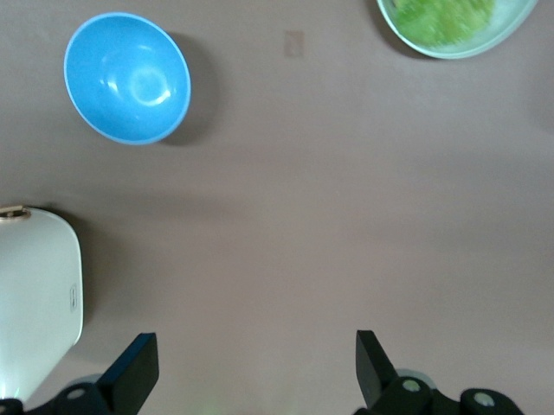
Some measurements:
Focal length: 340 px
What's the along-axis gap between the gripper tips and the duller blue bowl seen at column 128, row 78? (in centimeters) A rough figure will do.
26 centimeters from the fingertips.
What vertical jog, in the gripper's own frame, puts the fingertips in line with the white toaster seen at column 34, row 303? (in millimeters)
In the gripper frame, the vertical correction needed to align with the white toaster seen at column 34, row 303 is 65 millimeters down.
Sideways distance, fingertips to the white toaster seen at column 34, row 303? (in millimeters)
Around 276 millimeters to the left.
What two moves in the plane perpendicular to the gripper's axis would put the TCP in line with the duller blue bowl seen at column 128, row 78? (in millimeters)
Move 173 millimeters to the left and 202 millimeters up.
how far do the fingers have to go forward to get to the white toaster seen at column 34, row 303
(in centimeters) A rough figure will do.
Roughly 22 centimeters.
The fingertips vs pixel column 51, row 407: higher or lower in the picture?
In the picture, the fingertips appear higher than pixel column 51, row 407.
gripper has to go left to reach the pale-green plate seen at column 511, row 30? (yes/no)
No
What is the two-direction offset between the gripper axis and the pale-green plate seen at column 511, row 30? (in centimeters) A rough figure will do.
To line the gripper up with the pale-green plate seen at column 511, row 30 in its own frame, it should move 28 centimeters to the right and 25 centimeters up.
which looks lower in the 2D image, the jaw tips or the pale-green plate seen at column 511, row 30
The jaw tips are lower in the 2D image.
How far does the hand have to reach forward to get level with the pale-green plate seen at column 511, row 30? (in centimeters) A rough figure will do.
25 centimeters along the approach axis.
